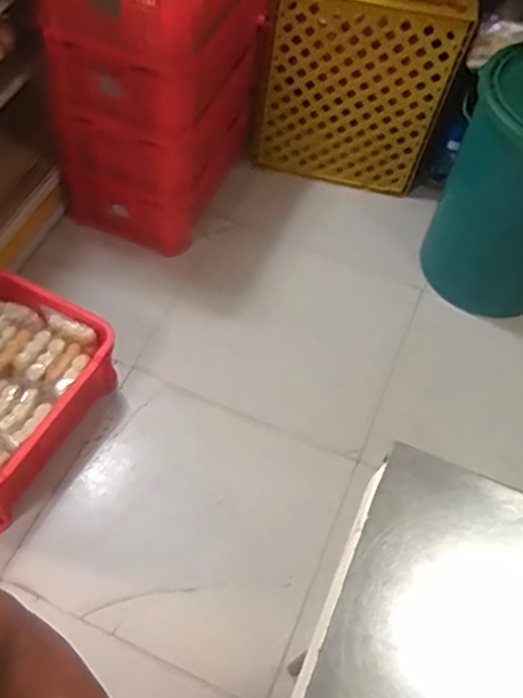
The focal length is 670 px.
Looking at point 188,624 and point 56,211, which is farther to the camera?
point 56,211

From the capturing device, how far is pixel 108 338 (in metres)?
1.454

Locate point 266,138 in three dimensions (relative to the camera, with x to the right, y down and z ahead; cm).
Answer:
(0.2, -59.4, 201.7)

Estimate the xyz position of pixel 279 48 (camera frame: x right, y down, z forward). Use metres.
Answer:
(0.035, -0.749, 1.800)

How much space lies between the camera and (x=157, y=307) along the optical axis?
1.872m

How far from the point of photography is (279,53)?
180.8cm

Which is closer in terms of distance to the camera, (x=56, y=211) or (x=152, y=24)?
(x=152, y=24)

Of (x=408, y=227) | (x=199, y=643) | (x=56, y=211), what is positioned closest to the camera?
(x=199, y=643)

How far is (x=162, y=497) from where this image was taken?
1.465 m

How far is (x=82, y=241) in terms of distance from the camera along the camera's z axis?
1.849m

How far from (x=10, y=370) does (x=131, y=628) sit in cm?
61.1

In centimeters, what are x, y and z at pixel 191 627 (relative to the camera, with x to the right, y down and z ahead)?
(-14.4, 57.1, 130.8)

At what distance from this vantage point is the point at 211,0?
1.502 meters

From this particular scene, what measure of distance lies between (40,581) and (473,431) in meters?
1.101

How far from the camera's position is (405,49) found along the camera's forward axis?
1.763m

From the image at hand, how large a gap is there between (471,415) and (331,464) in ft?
1.518

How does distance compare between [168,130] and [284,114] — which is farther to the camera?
[284,114]

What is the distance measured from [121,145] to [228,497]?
85.6 cm

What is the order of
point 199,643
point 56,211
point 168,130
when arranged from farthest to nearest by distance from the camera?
point 56,211 > point 168,130 > point 199,643

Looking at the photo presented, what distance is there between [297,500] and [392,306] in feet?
2.162

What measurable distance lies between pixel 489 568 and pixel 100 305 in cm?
136.2

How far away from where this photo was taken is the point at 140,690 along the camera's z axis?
1.221 meters

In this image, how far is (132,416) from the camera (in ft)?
5.109
